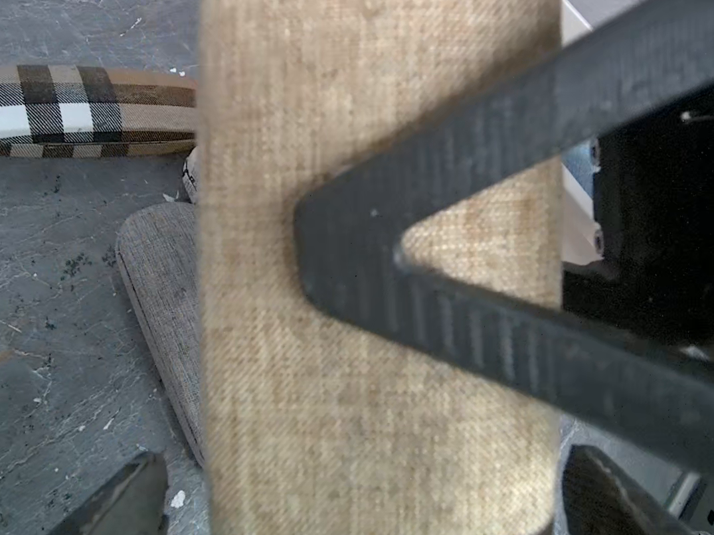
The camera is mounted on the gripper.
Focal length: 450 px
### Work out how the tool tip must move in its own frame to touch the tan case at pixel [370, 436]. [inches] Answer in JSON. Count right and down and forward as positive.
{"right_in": 0.0, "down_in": -1.2, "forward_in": -0.6}

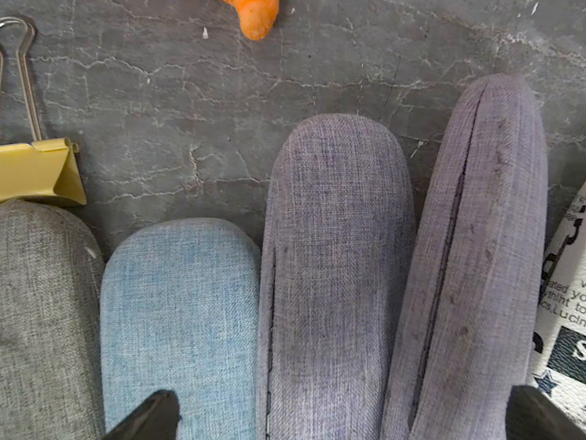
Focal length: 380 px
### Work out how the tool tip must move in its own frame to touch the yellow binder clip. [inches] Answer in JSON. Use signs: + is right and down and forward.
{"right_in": -5.5, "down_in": -1.0, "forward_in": 3.4}

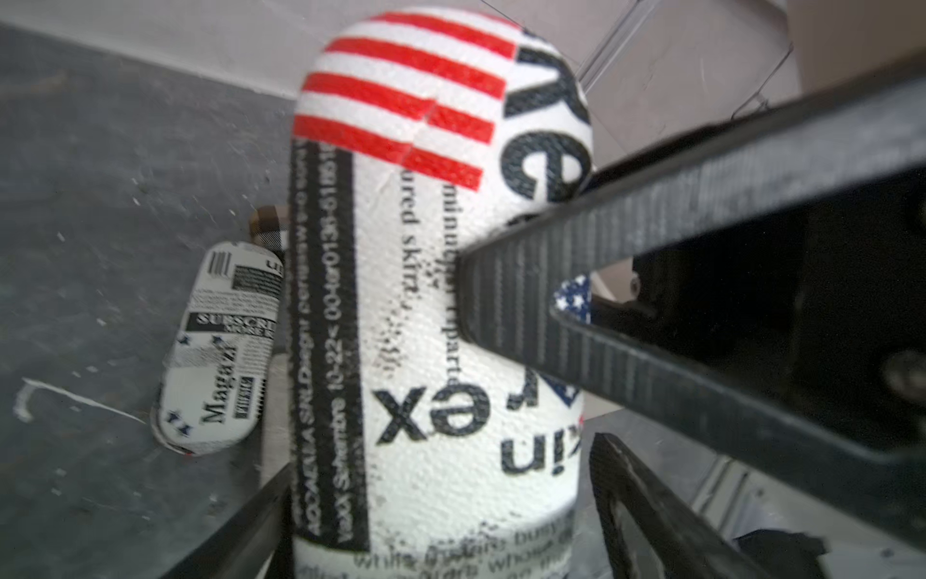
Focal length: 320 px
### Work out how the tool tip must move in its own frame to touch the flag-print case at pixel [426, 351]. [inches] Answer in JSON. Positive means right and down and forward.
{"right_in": -0.3, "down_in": -2.0, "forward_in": -0.6}

